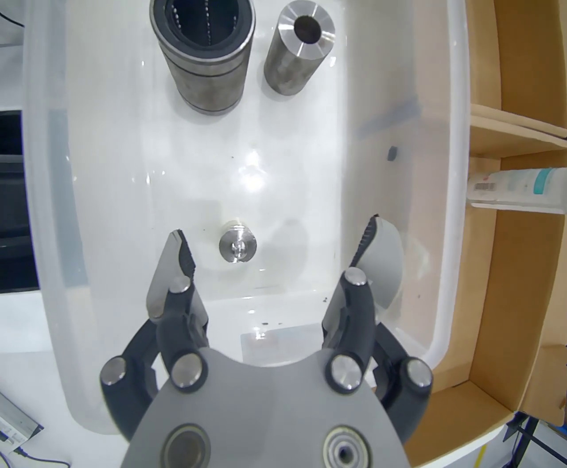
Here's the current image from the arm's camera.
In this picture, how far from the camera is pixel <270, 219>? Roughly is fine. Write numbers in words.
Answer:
seven inches
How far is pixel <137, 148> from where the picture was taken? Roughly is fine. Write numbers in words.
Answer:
six inches
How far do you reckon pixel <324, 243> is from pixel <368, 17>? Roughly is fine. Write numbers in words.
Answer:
eight inches
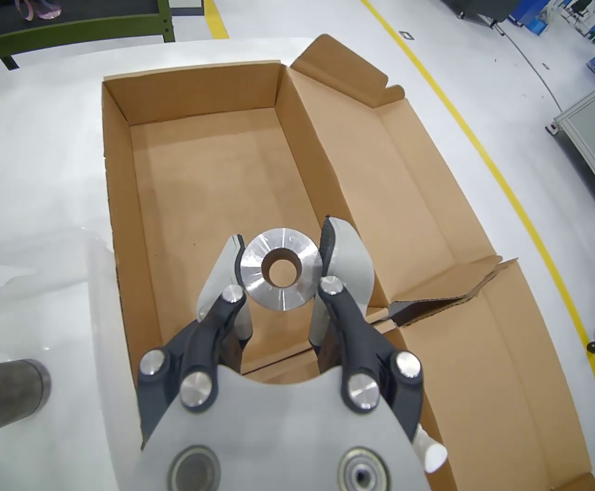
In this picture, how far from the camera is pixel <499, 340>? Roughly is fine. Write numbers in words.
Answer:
twelve inches
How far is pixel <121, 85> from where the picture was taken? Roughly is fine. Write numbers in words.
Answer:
nine inches
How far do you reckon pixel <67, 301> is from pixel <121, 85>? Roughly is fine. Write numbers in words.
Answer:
nine inches
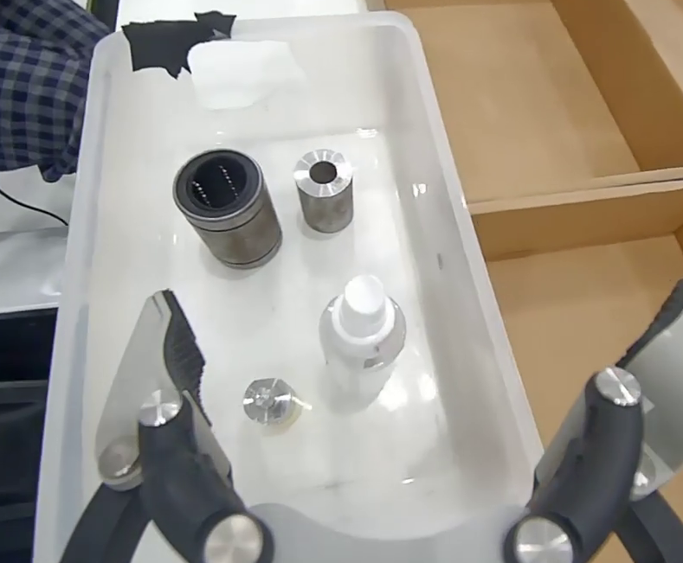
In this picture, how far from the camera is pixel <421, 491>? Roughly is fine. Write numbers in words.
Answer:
ten inches
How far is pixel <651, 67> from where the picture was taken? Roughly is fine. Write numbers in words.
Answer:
twelve inches
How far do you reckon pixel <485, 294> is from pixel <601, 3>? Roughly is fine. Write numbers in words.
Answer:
fourteen inches
